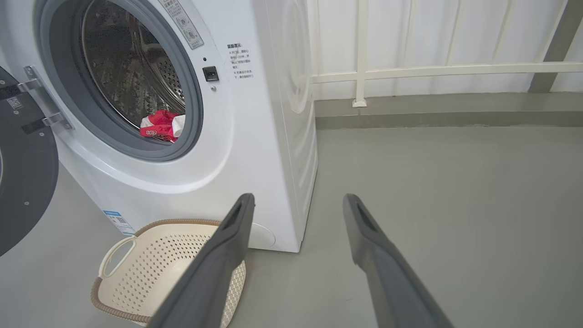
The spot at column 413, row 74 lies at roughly 1.080 metres from the camera.
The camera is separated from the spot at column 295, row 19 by 0.480 metres.
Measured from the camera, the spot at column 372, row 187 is 0.769 metres away.
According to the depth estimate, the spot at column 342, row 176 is 0.836 metres from the camera.
